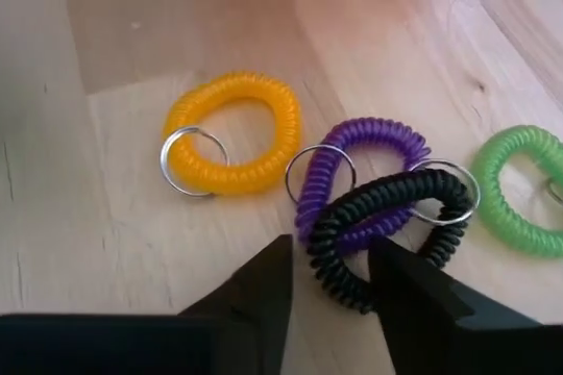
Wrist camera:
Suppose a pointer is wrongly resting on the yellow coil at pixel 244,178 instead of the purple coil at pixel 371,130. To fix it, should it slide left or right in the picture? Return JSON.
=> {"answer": "right"}
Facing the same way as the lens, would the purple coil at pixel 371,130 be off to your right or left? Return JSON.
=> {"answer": "right"}
